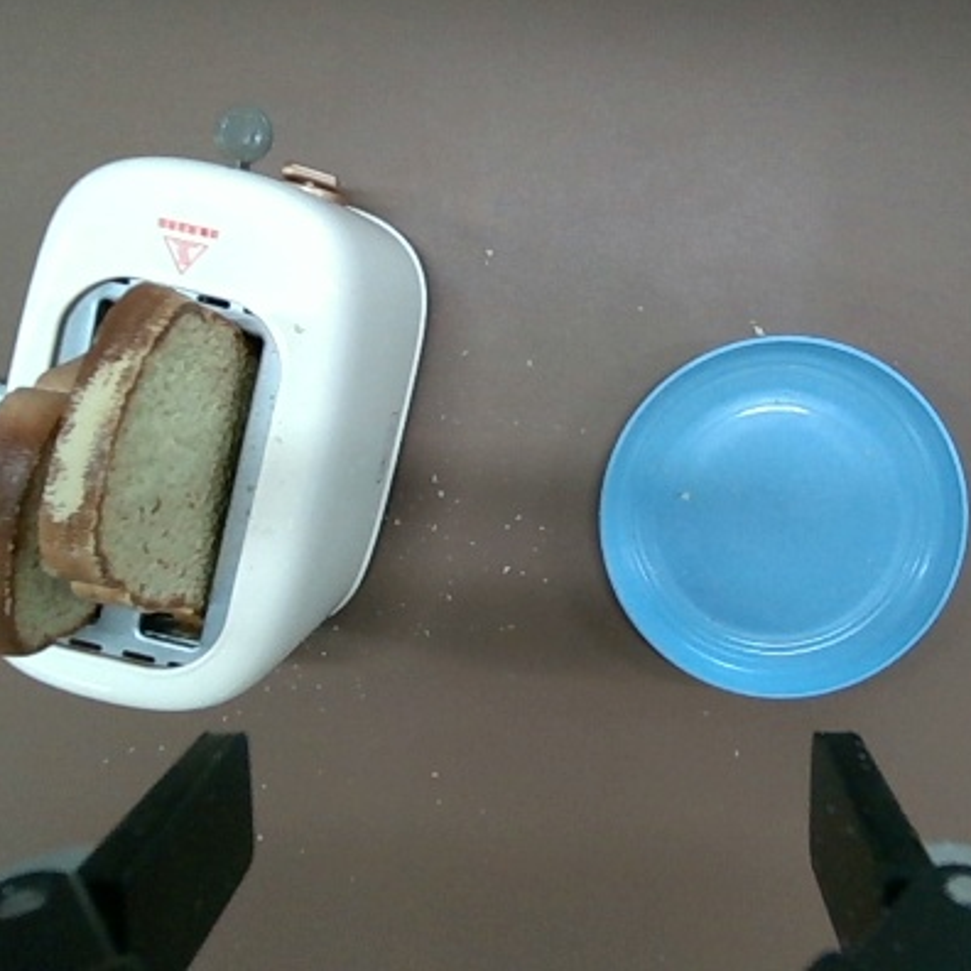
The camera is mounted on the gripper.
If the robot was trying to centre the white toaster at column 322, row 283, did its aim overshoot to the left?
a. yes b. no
b
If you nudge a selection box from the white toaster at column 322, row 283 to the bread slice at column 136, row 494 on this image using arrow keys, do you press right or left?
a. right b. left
b
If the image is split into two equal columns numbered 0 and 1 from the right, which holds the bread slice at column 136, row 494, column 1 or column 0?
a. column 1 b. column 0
a
